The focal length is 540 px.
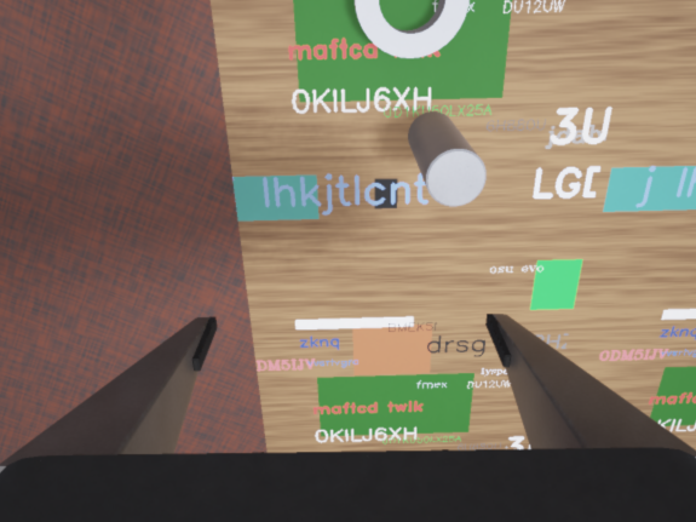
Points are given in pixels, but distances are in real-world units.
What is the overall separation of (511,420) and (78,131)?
34.6 centimetres

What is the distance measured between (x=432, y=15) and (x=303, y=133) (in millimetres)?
92

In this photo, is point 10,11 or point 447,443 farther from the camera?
point 447,443

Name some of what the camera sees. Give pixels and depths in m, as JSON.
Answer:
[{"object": "cylinder", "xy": [446, 160], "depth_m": 0.232}]

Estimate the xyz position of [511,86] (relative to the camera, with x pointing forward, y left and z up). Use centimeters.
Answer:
(29.0, -8.9, 9.5)

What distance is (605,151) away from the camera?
0.307 m

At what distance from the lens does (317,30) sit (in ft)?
0.907

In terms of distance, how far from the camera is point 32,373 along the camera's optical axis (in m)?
0.378

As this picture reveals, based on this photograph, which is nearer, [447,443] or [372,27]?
[372,27]

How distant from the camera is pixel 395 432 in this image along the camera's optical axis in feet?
1.336

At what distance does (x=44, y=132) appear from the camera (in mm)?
300

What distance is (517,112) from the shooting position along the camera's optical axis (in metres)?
0.297

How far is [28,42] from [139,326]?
0.582 feet

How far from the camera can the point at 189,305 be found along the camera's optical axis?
35.4 cm

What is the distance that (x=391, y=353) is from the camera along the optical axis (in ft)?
1.222

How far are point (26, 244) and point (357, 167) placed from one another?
0.207m

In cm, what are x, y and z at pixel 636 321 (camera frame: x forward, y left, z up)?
(36.2, -19.4, -4.1)

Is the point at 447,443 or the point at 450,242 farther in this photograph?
the point at 447,443
